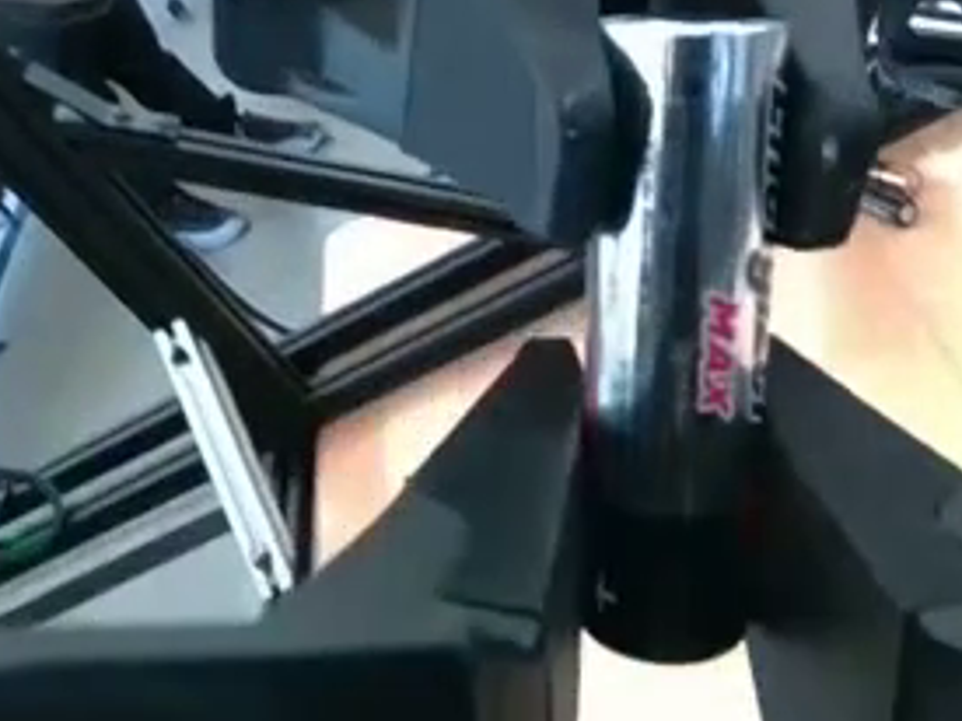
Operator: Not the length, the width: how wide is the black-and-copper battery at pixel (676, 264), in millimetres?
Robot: The black-and-copper battery at pixel (676, 264): about 13 mm.
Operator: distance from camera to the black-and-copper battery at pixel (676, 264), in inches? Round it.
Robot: Roughly 3 in from the viewpoint.
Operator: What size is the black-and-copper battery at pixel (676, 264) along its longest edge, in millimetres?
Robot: It measures roughly 49 mm.
